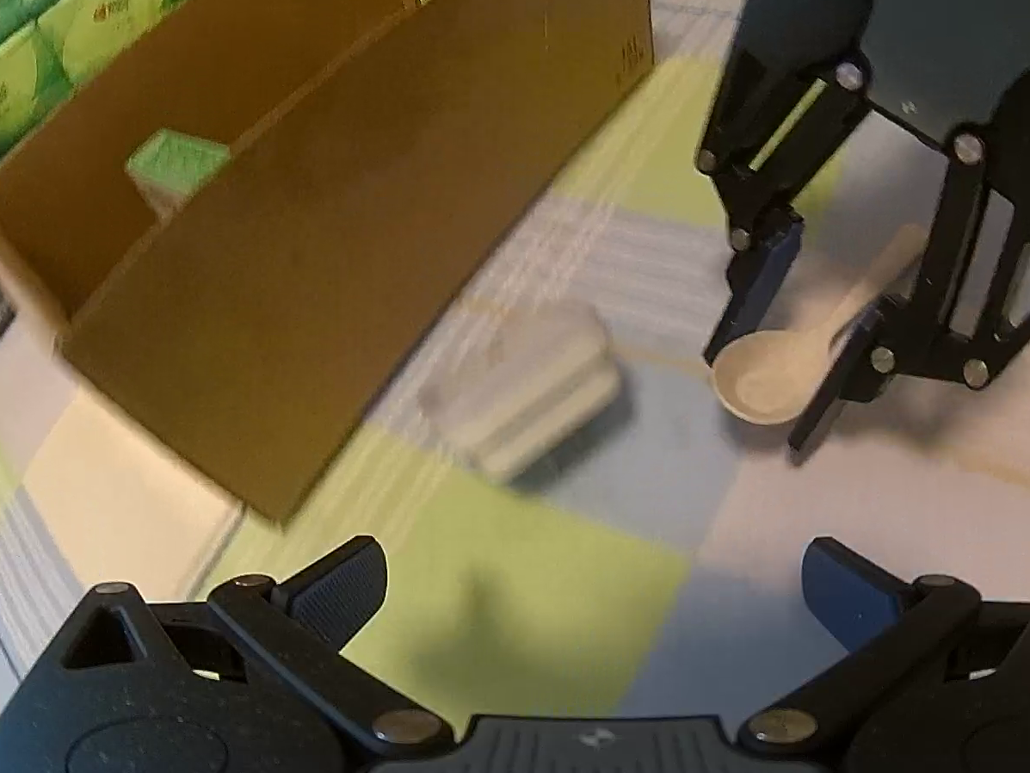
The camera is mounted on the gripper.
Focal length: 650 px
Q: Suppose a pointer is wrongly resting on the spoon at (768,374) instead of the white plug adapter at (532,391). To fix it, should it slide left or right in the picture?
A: left
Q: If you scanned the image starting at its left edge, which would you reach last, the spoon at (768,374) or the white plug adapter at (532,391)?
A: the spoon
